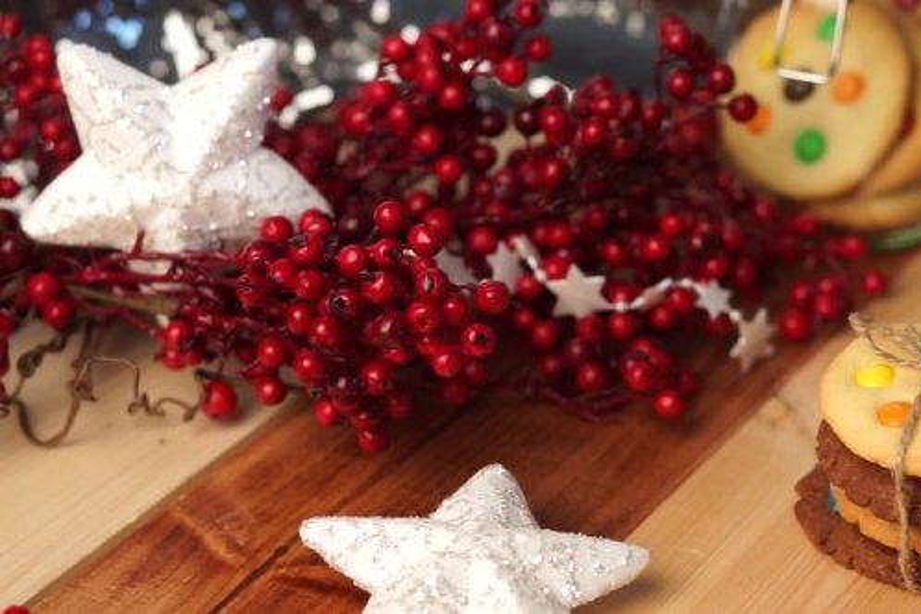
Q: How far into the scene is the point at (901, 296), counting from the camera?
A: 0.596 m
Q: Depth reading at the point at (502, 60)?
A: 0.543 m
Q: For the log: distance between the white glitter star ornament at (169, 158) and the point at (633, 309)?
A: 0.137 m
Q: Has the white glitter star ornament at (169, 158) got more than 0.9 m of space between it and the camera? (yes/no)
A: no
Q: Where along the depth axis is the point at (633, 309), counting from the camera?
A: 0.557 m
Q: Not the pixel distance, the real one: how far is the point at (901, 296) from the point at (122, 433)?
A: 0.237 m
